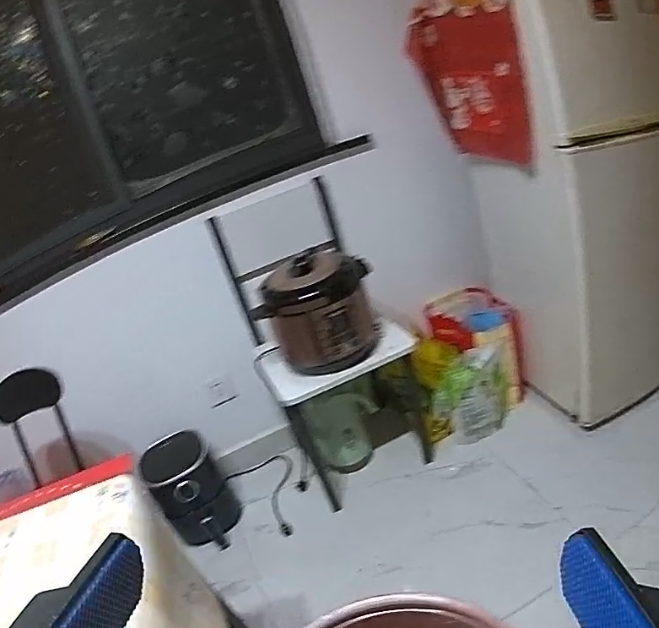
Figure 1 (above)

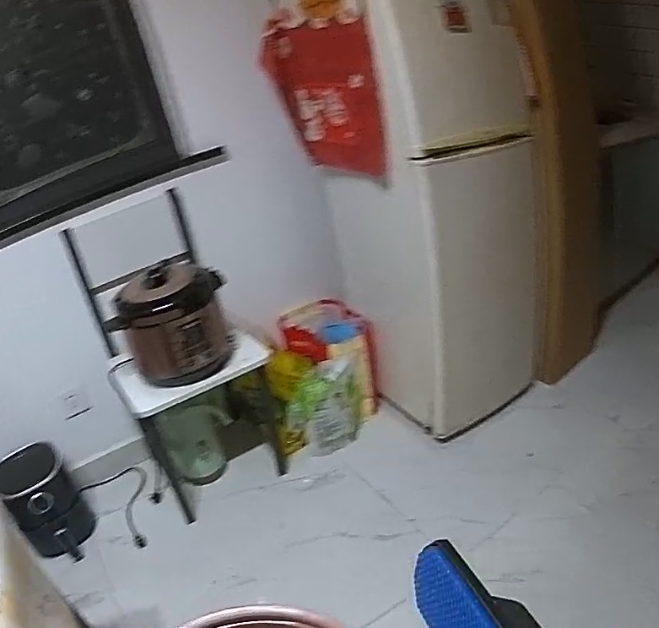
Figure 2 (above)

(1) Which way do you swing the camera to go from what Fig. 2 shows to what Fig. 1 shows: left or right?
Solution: left
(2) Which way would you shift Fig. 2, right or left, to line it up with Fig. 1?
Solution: right
